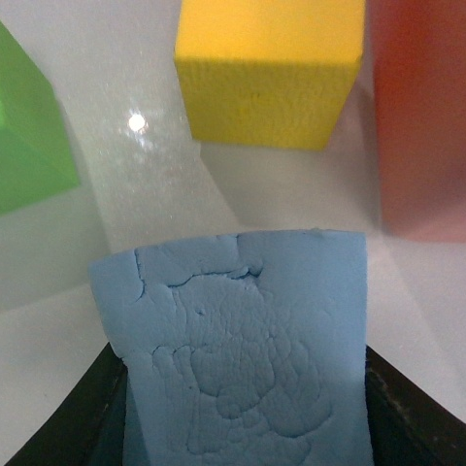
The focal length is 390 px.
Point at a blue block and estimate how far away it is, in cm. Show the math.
Position in the image: (239, 360)
Endpoints: (116, 354), (365, 346)
Apparent span = √((365 - 116)² + (354 - 346)²) = 249 px
True span ≈ 5.0 cm
Depth = focal length × true span / apparent span = 390 × 5.0 / 249 = 7.8 cm
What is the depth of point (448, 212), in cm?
12.0
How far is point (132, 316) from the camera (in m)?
0.082
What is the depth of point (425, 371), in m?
0.153
